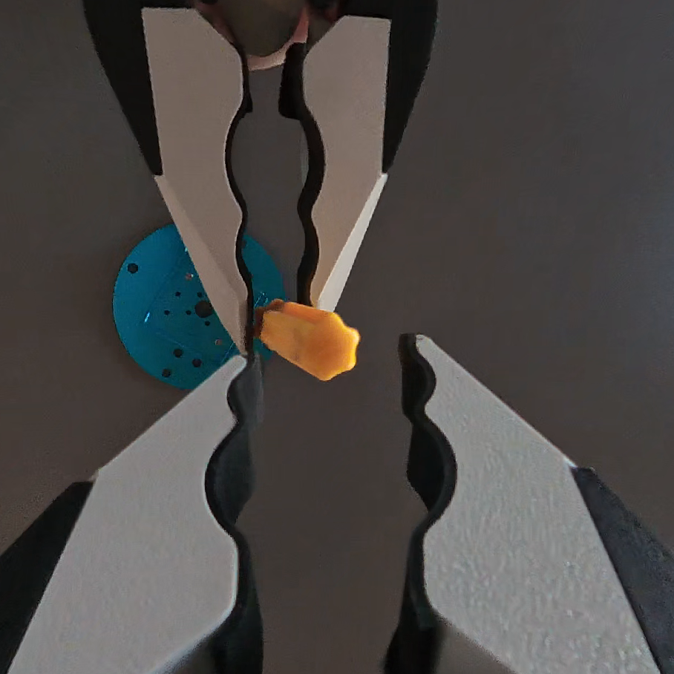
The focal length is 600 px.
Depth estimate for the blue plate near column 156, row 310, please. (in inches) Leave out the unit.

11

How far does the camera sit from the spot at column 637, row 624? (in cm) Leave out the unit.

7

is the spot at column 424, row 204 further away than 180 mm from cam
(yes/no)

yes

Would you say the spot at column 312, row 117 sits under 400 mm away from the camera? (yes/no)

yes

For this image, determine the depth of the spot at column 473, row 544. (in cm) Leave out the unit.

8

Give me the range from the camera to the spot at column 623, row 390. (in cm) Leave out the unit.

38

